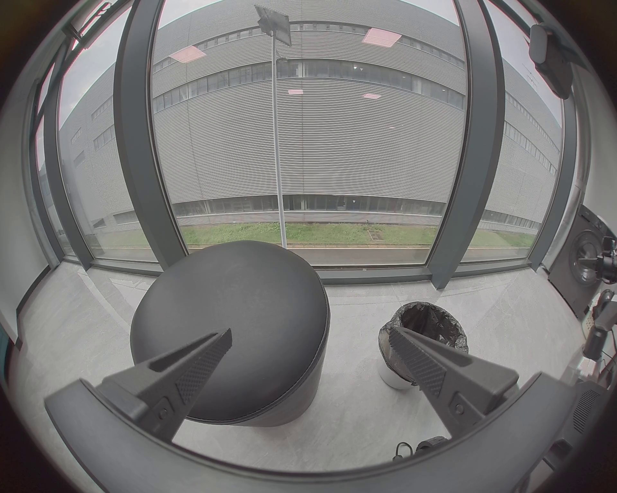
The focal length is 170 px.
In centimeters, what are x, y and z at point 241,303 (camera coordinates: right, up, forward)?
(-8.5, -7.0, 19.4)

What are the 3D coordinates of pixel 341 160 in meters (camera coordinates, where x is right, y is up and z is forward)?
(0.122, 0.327, 0.569)

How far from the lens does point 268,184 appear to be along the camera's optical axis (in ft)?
2.05

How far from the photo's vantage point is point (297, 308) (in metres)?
0.19

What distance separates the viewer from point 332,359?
0.49 meters

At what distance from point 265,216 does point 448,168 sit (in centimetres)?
84.0

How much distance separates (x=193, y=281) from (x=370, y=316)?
0.65 m

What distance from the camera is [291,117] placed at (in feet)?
1.59

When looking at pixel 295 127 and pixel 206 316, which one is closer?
pixel 206 316

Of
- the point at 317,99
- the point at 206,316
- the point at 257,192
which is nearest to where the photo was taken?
the point at 206,316

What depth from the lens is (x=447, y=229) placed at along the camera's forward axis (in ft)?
2.13

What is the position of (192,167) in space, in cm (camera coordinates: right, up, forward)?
(-48.8, 33.8, 56.8)

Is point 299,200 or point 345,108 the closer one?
point 345,108

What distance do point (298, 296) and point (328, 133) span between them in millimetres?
568

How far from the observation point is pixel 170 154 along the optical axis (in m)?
0.52

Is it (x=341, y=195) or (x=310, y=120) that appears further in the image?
(x=341, y=195)

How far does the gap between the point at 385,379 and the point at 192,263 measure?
23.80 inches

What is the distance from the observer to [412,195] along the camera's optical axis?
63.4 centimetres

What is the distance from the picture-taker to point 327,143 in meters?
0.54

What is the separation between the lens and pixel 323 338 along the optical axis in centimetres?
17.4

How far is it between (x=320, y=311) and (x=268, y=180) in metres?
0.57

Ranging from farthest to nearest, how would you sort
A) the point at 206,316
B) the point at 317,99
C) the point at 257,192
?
the point at 257,192 → the point at 317,99 → the point at 206,316

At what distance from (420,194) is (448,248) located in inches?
11.72
